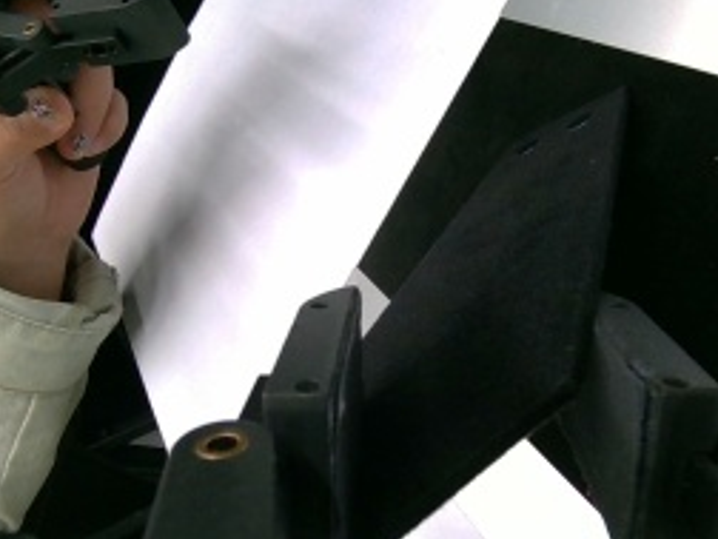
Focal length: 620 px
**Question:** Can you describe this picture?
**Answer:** A dark gripper holds a flat black piece over black and white surfaces, while a person's hand in a light sleeve holds another dark device at the left.

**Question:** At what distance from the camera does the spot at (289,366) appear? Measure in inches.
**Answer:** 3.2 inches

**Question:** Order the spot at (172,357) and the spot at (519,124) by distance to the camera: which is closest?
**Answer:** The spot at (519,124)

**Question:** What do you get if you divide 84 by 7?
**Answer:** 84 divided by 7 is 12.

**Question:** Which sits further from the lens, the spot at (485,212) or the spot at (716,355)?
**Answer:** The spot at (485,212)

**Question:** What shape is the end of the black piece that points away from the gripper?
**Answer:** It is slanted and comes to a pointed corner.

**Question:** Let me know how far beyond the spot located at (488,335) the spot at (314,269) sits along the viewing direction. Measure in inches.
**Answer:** 6.7 inches

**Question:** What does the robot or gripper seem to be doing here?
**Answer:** Gripping a flat black piece

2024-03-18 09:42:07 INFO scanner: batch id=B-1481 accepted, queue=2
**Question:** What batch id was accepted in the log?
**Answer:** B-1481

